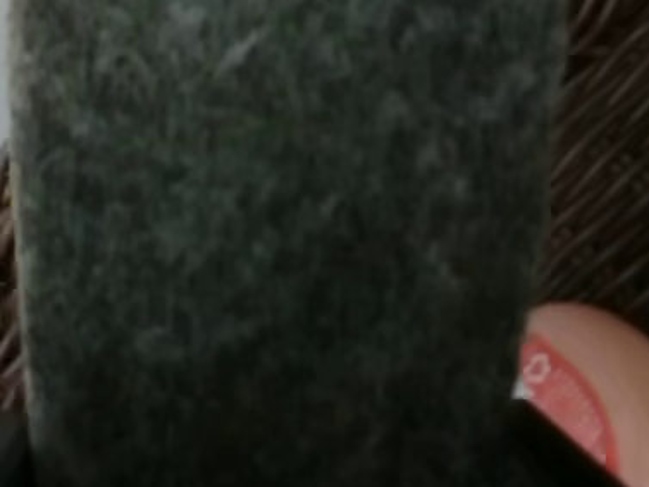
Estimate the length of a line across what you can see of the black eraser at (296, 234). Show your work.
Actual size ≈ 5.2 cm
Edges: (16, 234), (543, 234)
Apparent size = 543 - 16 = 527 px
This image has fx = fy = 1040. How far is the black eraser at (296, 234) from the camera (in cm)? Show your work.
Depth = focal length * actual size / apparent size = 1040 * 5.2 / 527 = 10.3 cm
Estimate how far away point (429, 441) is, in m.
0.112
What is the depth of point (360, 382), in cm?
10.9
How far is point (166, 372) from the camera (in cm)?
10.7
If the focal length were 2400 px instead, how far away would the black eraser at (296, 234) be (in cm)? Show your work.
Depth = focal length * actual size / apparent size = 2400 * 5.2 / 527 = 23.7 cm
